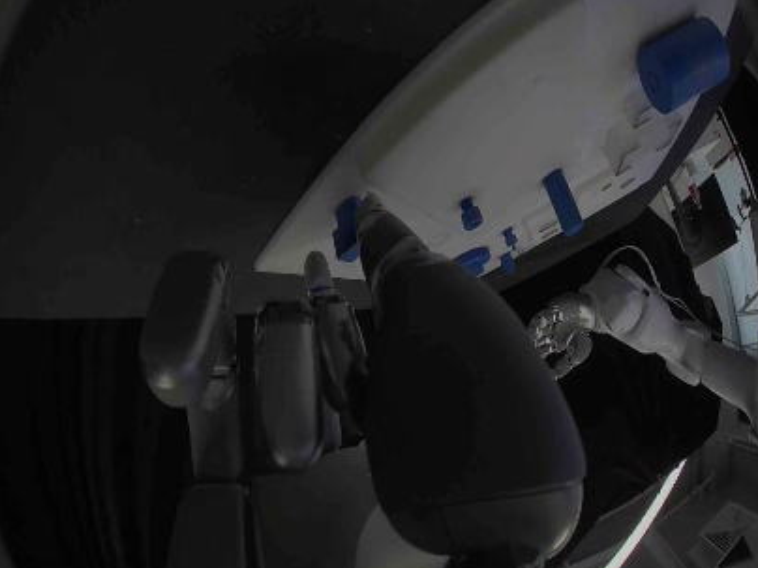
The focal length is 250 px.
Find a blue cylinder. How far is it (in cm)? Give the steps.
Location: (560, 194)
Edge pixels: (551, 174), (575, 233)
Apparent span = sqrt((575 - 551)^2 + (233 - 174)^2) = 64 px
Physical span: about 3.7 cm
Depth = focal length * physical span / apparent span = 250 * 3.7 / 64 = 14.5 cm
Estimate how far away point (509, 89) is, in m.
0.084
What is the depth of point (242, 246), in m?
0.162
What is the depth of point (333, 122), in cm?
10.6
